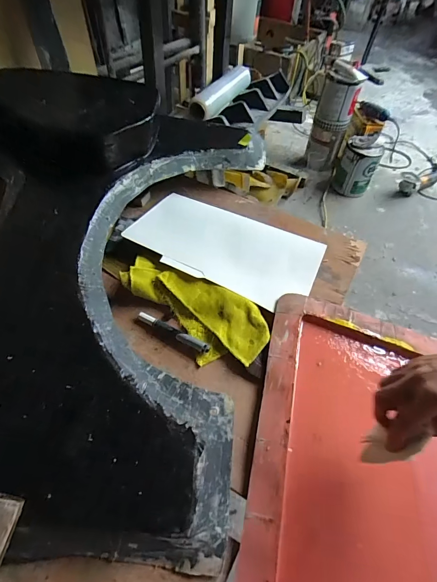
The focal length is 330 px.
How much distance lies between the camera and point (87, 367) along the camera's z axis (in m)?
0.454

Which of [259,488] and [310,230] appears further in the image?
[310,230]

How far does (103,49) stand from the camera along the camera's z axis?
1.178 meters

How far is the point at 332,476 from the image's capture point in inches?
17.59

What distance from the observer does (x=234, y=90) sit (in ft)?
4.370

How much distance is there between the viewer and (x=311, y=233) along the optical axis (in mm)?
737

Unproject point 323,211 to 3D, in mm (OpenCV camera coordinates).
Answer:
(470, -357, 1500)

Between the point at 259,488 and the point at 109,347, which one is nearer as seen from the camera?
the point at 259,488

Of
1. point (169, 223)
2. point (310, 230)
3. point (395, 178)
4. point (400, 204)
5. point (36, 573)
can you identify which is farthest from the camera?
point (395, 178)

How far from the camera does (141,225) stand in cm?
66.3

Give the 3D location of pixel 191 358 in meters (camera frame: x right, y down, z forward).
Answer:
(-0.043, 0.107, 0.531)

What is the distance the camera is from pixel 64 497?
37.2 cm

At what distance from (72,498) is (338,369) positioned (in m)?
0.396

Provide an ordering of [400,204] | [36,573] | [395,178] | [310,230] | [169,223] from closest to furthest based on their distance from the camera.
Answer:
[36,573]
[169,223]
[310,230]
[400,204]
[395,178]

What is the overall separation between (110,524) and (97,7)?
4.664 ft

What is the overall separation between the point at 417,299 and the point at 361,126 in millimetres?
985

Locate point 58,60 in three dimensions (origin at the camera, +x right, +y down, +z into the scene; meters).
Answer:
(-0.426, -0.614, 0.889)

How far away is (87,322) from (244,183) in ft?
3.781

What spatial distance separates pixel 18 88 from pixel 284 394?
70.9 centimetres

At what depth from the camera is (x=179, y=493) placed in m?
0.389

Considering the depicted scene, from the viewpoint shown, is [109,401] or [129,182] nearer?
[109,401]

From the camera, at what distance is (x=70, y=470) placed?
38.9cm

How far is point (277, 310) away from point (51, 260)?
1.263 feet
